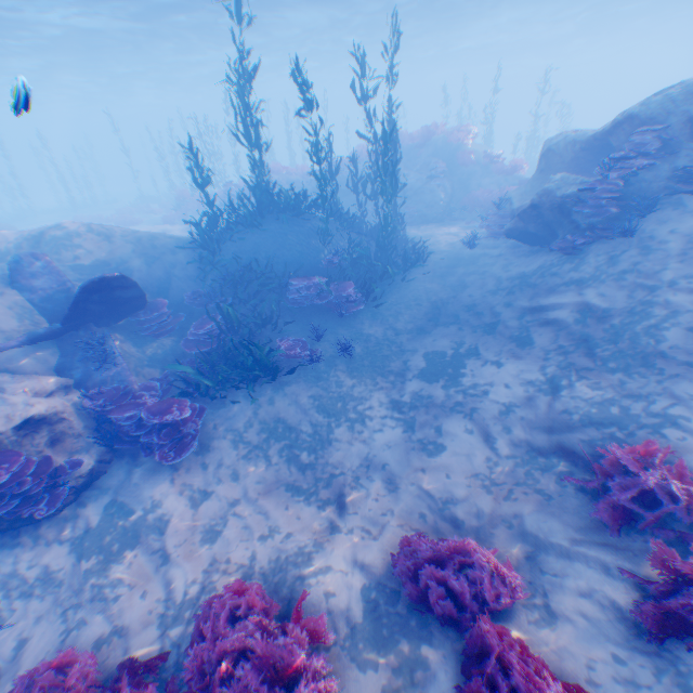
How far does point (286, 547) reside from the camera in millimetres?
5945

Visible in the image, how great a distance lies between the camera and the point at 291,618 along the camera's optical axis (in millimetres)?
4586

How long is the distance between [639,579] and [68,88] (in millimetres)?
63744

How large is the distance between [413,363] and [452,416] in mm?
1863

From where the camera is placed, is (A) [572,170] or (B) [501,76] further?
(B) [501,76]

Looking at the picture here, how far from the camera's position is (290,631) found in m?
4.26

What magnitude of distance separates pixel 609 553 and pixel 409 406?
4.08 m

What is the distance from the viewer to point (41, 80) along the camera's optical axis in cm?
3766

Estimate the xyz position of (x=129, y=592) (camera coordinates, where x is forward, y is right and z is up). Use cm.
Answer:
(566, -355, -402)

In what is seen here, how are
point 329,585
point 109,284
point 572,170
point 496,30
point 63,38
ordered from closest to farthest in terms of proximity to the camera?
1. point 329,585
2. point 109,284
3. point 572,170
4. point 63,38
5. point 496,30

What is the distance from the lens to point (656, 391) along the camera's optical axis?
596 cm

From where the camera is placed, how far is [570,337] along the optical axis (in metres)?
7.46

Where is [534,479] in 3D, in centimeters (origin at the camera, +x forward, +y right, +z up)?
(576, 312, -220)

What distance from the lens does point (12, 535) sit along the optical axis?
633 cm

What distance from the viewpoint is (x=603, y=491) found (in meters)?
4.91

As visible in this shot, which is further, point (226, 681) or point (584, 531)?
point (584, 531)

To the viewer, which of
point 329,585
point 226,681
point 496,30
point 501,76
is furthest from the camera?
point 501,76

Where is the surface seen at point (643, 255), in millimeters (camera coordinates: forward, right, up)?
(7688, 6594, 2030)

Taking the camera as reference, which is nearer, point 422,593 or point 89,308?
point 422,593

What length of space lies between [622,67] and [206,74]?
9171 cm

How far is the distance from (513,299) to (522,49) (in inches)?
2289

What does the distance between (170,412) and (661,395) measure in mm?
9146

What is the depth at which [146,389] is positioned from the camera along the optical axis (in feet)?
27.5
